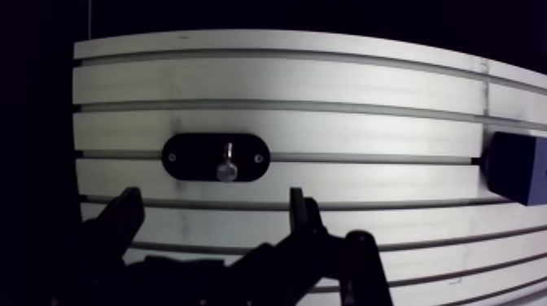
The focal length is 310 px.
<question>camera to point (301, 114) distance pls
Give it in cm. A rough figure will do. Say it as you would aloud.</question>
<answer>Thirty centimetres</answer>
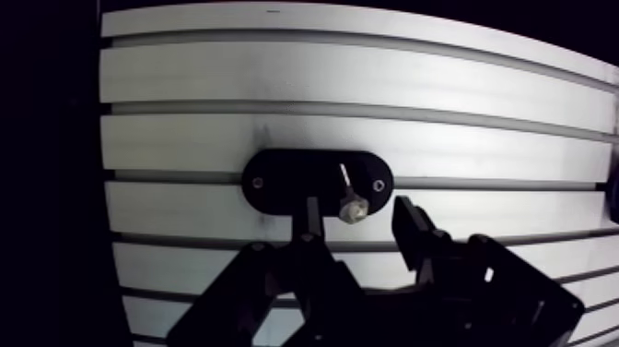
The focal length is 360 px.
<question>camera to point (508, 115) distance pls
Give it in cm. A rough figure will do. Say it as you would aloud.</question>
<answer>Twenty-four centimetres</answer>
